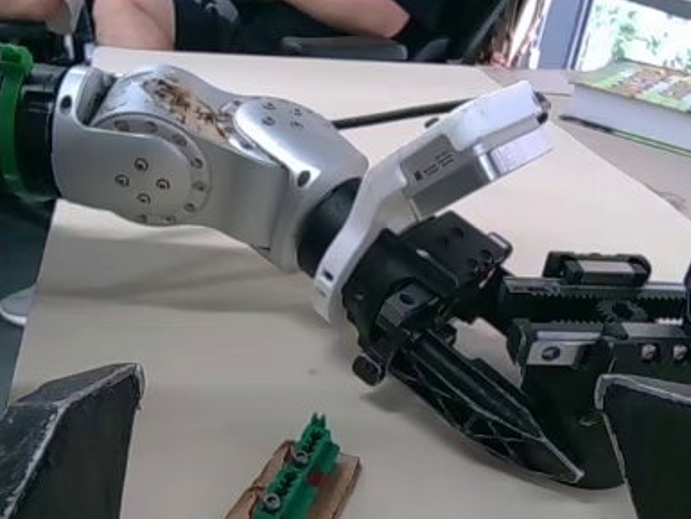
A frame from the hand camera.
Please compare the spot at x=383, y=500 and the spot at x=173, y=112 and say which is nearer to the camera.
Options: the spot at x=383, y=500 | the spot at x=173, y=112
the spot at x=383, y=500
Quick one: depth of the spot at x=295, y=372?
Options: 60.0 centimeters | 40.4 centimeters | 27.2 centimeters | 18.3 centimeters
27.2 centimeters
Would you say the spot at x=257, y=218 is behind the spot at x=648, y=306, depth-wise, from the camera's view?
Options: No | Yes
Yes
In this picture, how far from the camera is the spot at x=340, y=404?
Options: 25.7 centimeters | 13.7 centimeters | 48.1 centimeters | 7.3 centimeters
25.7 centimeters
